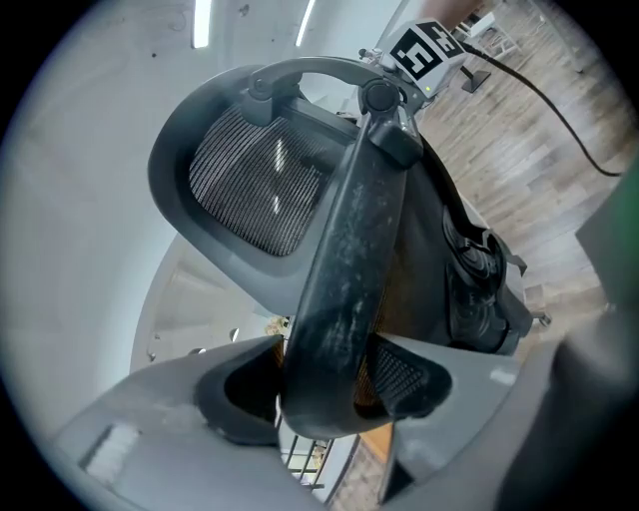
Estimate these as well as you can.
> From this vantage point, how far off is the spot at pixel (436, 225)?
23.4 centimetres
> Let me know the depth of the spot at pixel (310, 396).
8.6 centimetres
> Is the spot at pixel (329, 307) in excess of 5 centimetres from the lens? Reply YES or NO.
YES
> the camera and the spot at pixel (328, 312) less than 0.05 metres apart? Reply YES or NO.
NO
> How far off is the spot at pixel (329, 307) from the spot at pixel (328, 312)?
0.3 centimetres
